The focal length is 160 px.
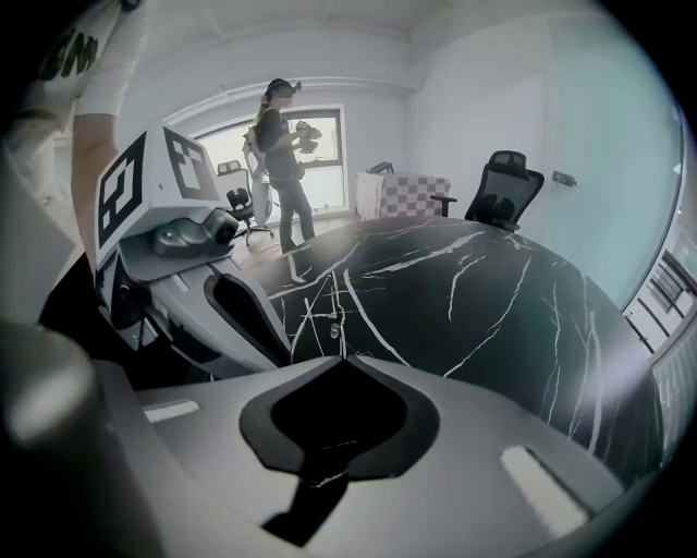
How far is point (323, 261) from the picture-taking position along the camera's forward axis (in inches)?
11.42

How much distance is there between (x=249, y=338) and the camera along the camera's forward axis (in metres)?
0.096

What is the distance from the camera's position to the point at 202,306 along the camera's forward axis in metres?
0.077

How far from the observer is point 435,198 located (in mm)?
1139

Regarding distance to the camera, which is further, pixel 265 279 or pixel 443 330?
pixel 265 279

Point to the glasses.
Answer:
(333, 320)

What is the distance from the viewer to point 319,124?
2137 millimetres

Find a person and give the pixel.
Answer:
[285, 154]

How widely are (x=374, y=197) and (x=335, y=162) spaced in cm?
184.8

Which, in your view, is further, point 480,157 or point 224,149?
point 224,149

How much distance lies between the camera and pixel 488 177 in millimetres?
975

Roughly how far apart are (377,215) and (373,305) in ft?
4.178

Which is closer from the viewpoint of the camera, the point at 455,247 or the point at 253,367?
the point at 253,367

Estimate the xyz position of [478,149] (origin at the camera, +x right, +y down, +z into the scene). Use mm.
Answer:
(1351, -1292, 1169)

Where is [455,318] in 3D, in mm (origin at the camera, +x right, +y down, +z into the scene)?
(128, 52, 170)

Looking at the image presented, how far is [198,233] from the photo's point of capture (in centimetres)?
9.1

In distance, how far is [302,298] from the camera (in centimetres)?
21.7

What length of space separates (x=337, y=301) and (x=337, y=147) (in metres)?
3.173

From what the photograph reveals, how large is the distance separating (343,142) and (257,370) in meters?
3.106
